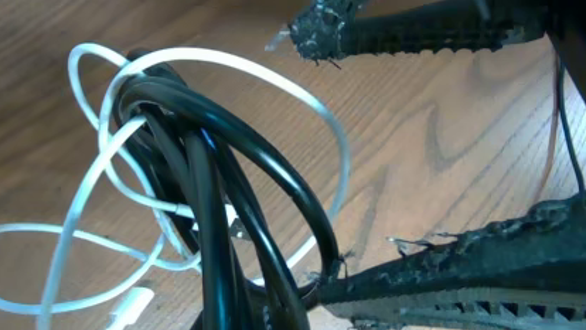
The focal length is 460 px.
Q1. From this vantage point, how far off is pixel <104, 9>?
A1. Close to 341 millimeters.

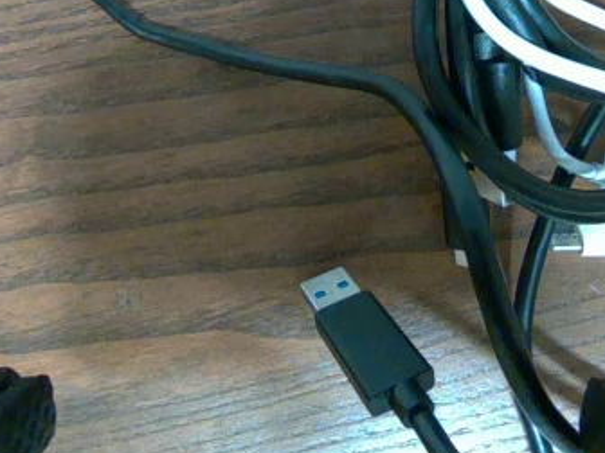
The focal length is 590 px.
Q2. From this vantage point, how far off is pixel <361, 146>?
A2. Close to 149 millimeters.

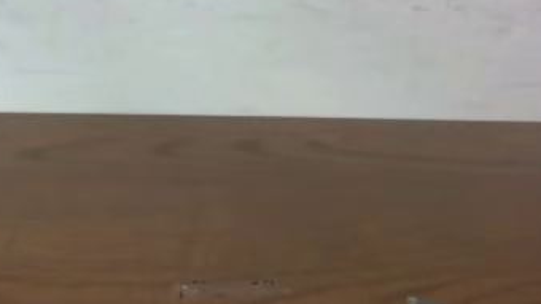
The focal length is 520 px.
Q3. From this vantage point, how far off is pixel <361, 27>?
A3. Close to 614 millimeters.

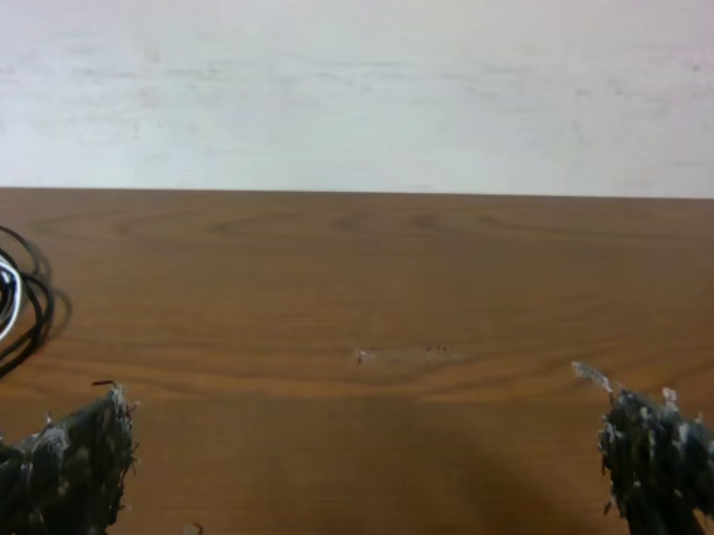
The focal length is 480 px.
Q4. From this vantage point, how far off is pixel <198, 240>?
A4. Close to 503 millimeters.

